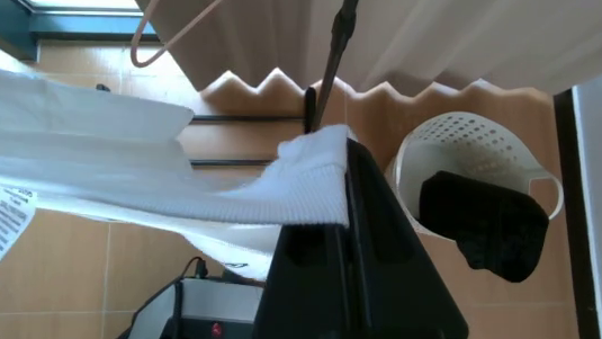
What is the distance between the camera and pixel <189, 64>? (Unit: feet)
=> Pixel <189, 64> sits about 4 ft away.
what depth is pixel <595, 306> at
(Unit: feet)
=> The camera is 4 ft from pixel <595, 306>.
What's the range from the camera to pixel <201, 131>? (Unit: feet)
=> Estimated at 4 ft.
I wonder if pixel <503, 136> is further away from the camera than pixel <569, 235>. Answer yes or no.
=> No.
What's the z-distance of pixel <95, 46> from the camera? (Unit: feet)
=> I'd say 4 ft.
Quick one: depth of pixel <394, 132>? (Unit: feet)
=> It's about 5 ft away.
